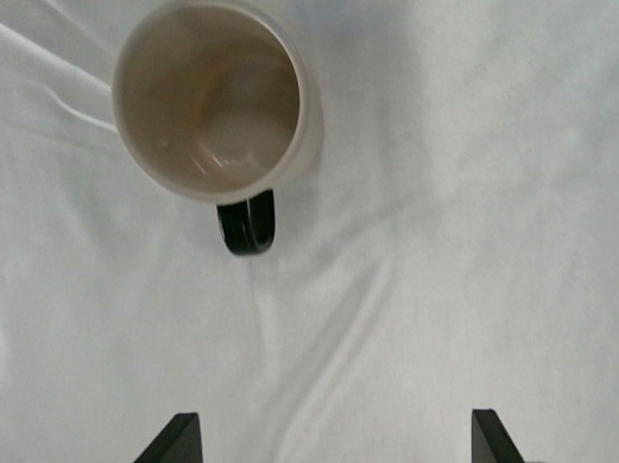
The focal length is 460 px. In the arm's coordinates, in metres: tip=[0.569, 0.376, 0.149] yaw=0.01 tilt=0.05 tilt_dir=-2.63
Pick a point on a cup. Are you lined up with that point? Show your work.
Cup: at (218, 112)
Where the gripper would land: (359, 309)
Offset right in the picture ≈ -0.086 m
Offset up in the picture ≈ 0.128 m
Picture right, in the arm's axes = (cos(yaw), sin(yaw)) = (cos(0.01), sin(0.01)) = (1.000, 0.010)
Picture up, in the arm's axes = (-sin(yaw), cos(yaw)) = (-0.010, 1.000)
Move = offset right × picture right + offset up × picture up = -0.086 × (1.000, 0.010) + 0.128 × (-0.010, 1.000) = (-0.087, 0.127) m
Target = tip + move = (0.569, 0.376) + (-0.087, 0.127) = (0.482, 0.503) m
Length of the move = √((-0.087)² + 0.127²) = 0.154 m
Lined up (within 0.02 m)? 0.154 ≥ 0.02, so no
